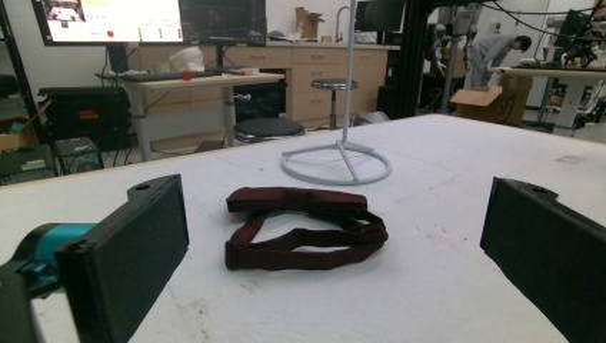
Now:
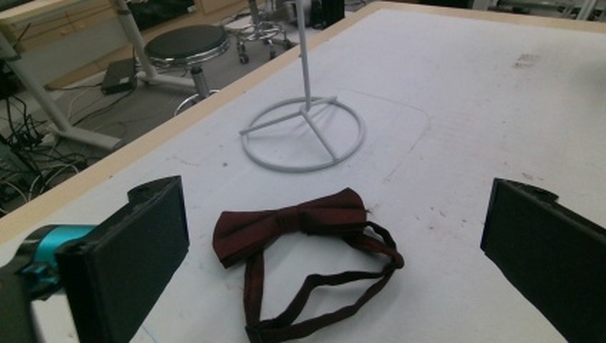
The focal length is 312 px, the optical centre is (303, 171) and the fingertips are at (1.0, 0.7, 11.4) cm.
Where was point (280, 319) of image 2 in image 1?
[257, 244]
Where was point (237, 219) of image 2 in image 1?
[254, 190]
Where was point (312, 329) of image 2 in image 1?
[283, 265]
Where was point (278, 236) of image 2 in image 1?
[284, 212]
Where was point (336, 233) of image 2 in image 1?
[335, 219]
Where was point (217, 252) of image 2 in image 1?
[228, 198]
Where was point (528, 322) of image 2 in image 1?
[510, 317]
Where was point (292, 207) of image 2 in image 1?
[302, 189]
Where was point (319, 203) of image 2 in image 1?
[326, 190]
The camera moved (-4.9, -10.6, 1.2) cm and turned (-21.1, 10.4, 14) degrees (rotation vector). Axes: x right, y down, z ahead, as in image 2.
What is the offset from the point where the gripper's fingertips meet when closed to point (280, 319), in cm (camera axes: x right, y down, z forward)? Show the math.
In image 1: (257, 244)
Lens distortion: small
Without the rotation = (257, 244) rotated by (21.1, -10.4, -14) degrees = (204, 145)
Shift in y = 145 - 319 = -174 px
Pixels from centre = 145 - 171 = -26 px
Depth = (focal length * move down - pixels from centre * move ahead) / shift = (312 * (-10.6) - (-26) * 1.2) / (-174) = (-3307.2 - (-31.2)) / (-174) = -3276 / (-174) = 18.8 cm
Right of the camera = (x - centre x) * depth / focal length = (280 - 303) * 18.8 / 312 = -1.4 cm
Down from the camera = (y - centre y) * depth / focal length = (319 - 171) * 18.8 / 312 = 8.9 cm
Offset = (right, down, depth) - fingertips = (-1.4, 8.9, 18.8) - (1.0, 0.7, 11.4) = (-2.4, 8.2, 7.4) cm
Would the fingertips close on that exact spot? no
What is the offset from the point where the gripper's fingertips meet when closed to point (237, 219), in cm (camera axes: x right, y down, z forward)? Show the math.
In image 1: (254, 190)
Lens distortion: small
Without the rotation = (254, 190) rotated by (21.1, -10.4, -14) degrees = (182, 91)
Shift in y = 91 - 219 = -128 px
Pixels from centre = 91 - 171 = -80 px
Depth = (focal length * move down - pixels from centre * move ahead) / shift = (312 * (-10.6) - (-80) * 1.2) / (-128) = (-3307.2 - (-96)) / (-128) = -3211.2 / (-128) = 25.1 cm
Right of the camera = (x - centre x) * depth / focal length = (237 - 303) * 25.1 / 312 = -5.3 cm
Down from the camera = (y - centre y) * depth / focal length = (219 - 171) * 25.1 / 312 = 3.9 cm
Offset = (right, down, depth) - fingertips = (-5.3, 3.9, 25.1) - (1.0, 0.7, 11.4) = (-6.3, 3.2, 13.7) cm
Would the fingertips close on that exact spot? no
